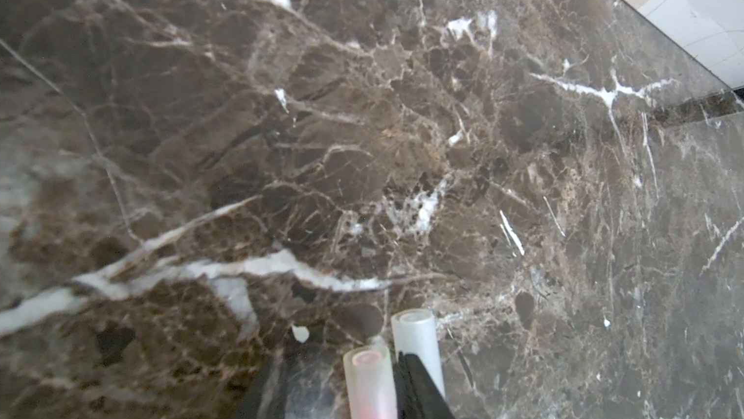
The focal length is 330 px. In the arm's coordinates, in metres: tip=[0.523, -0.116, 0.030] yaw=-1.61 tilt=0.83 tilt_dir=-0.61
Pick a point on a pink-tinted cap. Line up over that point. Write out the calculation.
Pink-tinted cap: at (371, 407)
Going straight down, the gripper lands at: (320, 360)
Error right in the image ≈ 0.014 m
Error up in the image ≈ -0.012 m
Image right, in the arm's axes = (cos(yaw), sin(yaw)) = (cos(-1.61), sin(-1.61)) = (-0.039, -0.999)
Image up, in the arm's axes = (-sin(yaw), cos(yaw)) = (0.999, -0.039)
Move = error right · image right + error up · image up = 0.014 · (-0.039, -0.999) + (-0.012) · (0.999, -0.039) = (-0.013, -0.014) m
New position = tip + move = (0.523, -0.116) + (-0.013, -0.014) = (0.510, -0.130) m
Distance to move = √((-0.013)² + (-0.014)²) = 0.019 m
Lined up already (within 0.02 m)? 0.019 < 0.02, so yes
